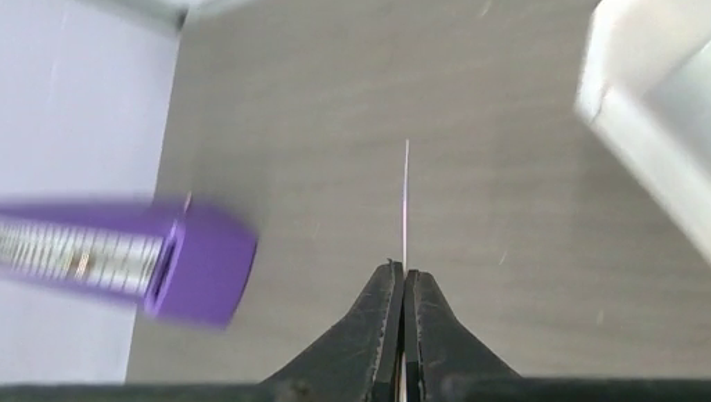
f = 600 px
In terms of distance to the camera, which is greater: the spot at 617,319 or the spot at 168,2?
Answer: spot at 168,2
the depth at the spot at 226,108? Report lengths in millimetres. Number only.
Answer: 610
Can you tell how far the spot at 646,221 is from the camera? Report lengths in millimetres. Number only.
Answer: 297
